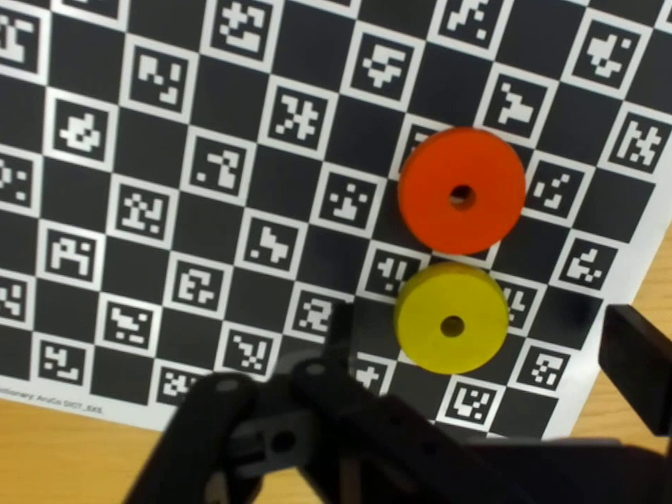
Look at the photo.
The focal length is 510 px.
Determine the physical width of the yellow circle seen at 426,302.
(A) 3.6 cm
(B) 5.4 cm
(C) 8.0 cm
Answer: A
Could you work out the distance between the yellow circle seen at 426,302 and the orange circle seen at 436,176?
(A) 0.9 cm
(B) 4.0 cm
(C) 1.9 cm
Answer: B
